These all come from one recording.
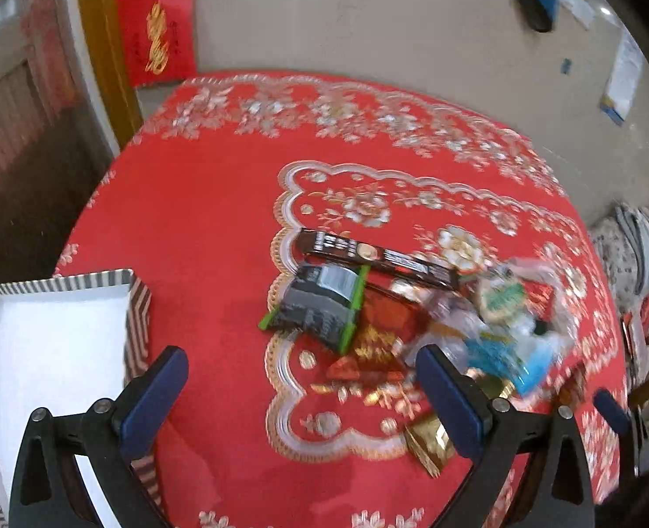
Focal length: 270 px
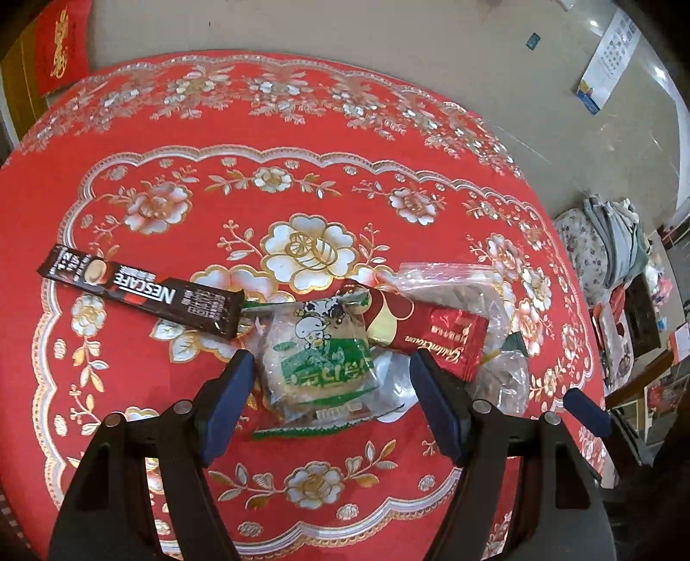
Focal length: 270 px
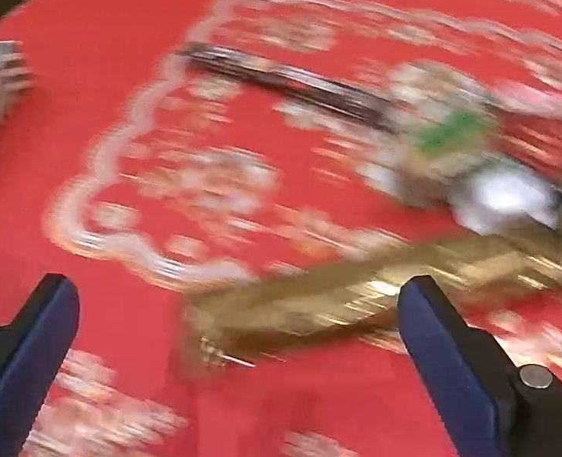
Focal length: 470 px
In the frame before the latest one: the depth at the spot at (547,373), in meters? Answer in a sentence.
Measured from the camera, the spot at (547,373) is 0.187 m away.
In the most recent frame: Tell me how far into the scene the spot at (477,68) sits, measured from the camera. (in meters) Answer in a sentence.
The camera sees the spot at (477,68) at a depth of 0.303 m.
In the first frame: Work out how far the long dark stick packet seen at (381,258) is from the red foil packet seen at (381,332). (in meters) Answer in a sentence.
distance from the long dark stick packet seen at (381,258) to the red foil packet seen at (381,332) is roughly 0.072 m
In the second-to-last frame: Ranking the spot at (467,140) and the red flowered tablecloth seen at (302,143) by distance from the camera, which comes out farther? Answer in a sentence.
From the camera's viewpoint, the farther of the spot at (467,140) and the red flowered tablecloth seen at (302,143) is the spot at (467,140).
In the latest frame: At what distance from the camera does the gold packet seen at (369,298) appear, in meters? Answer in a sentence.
Measured from the camera, the gold packet seen at (369,298) is 0.176 m away.
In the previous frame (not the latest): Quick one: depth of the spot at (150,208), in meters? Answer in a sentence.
The spot at (150,208) lies at roughly 0.144 m from the camera.
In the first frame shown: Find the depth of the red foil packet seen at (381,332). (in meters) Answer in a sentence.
Measured from the camera, the red foil packet seen at (381,332) is 0.167 m away.
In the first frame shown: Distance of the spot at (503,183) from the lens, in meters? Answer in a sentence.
The spot at (503,183) sits 0.353 m from the camera.
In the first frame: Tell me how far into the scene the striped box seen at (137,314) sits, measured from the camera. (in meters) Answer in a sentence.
From where the picture was taken, the striped box seen at (137,314) is about 0.148 m away.
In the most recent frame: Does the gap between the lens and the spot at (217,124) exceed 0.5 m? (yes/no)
no
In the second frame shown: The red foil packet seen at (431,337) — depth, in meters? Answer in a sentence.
The red foil packet seen at (431,337) appears at a camera distance of 0.123 m.
